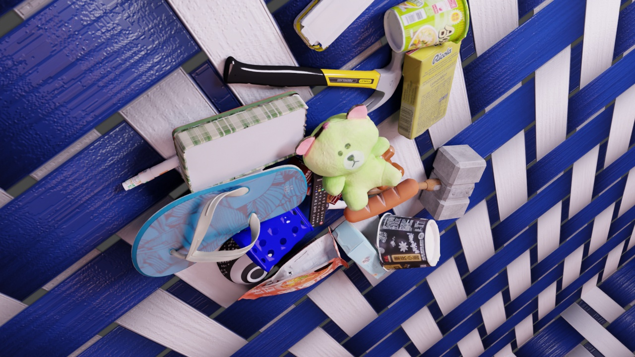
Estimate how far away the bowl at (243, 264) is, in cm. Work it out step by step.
Edge pixels: (219, 248), (256, 283)
Real size: about 10.0 cm
Apparent size = sqrt((256 - 219)^2 + (283 - 248)^2) = 51 px
Focal length: about 460 px
Distance = focal length * real size / apparent size = 460 * 10.0 / 51 = 90.2 cm
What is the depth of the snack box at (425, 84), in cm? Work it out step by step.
Edge pixels: (432, 45), (418, 136)
Real size: about 17.1 cm
Apparent size = sqrt((432 - 418)^2 + (136 - 45)^2) = 92 px
Distance = focal length * real size / apparent size = 460 * 17.1 / 92 = 85.5 cm
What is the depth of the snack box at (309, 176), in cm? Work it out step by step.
Edge pixels: (292, 157), (343, 203)
Real size: about 13.2 cm
Apparent size = sqrt((343 - 292)^2 + (203 - 157)^2) = 69 px
Distance = focal length * real size / apparent size = 460 * 13.2 / 69 = 88.0 cm
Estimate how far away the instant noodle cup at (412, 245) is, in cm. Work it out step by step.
Edge pixels: (376, 241), (439, 241)
Real size: about 14.4 cm
Apparent size = 439 - 376 = 63 px
Distance = focal length * real size / apparent size = 460 * 14.4 / 63 = 105.1 cm
